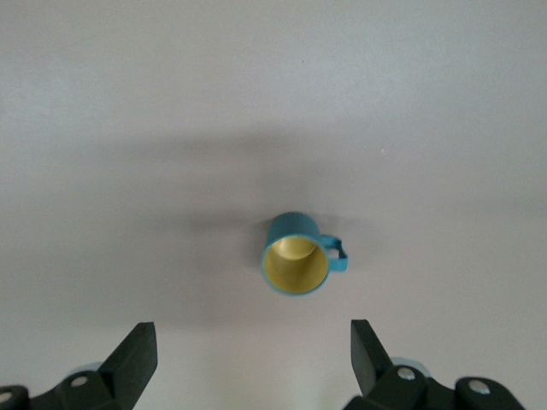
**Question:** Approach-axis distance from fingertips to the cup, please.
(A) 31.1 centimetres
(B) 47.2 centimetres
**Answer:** A

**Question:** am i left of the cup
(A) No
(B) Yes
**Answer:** B

